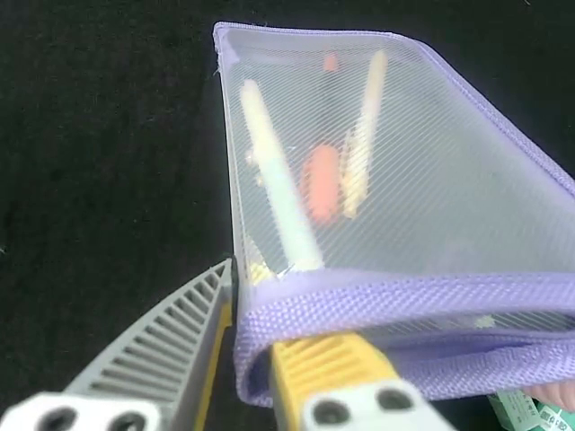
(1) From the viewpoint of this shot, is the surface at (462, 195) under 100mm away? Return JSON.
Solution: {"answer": false}
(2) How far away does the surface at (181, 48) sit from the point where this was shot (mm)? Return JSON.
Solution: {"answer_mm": 265}
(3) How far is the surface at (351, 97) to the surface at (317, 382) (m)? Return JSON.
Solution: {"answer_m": 0.188}
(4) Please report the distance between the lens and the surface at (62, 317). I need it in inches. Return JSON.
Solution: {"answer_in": 8.6}
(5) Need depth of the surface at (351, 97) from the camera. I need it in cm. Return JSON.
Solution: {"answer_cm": 23.7}
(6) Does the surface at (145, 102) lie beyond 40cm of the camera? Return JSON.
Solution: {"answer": false}
